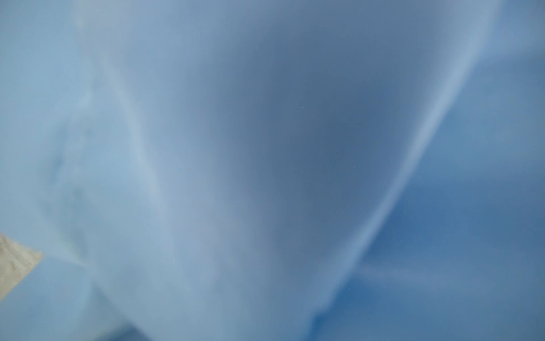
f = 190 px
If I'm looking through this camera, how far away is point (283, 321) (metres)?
Approximately 0.064 metres.
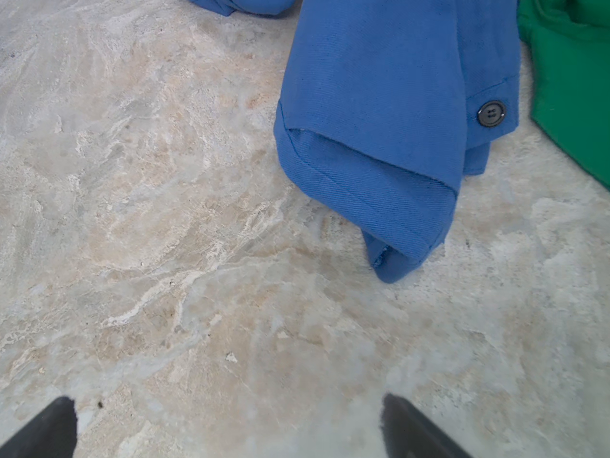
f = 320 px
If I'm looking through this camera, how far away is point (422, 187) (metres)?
Approximately 0.242 metres.
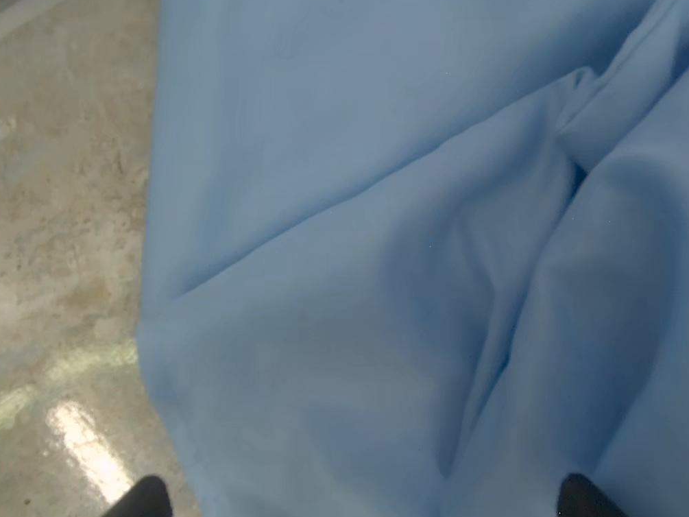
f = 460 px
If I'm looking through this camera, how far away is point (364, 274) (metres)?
Approximately 0.130 metres.
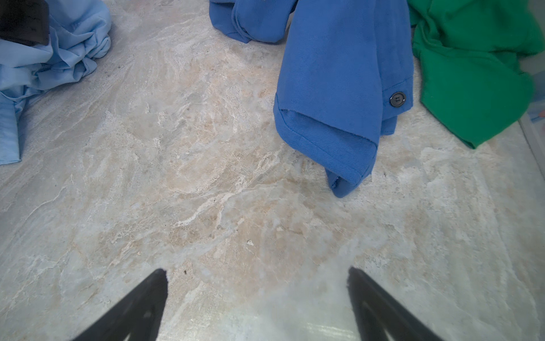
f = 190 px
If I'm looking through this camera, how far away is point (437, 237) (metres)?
Approximately 0.232 metres.
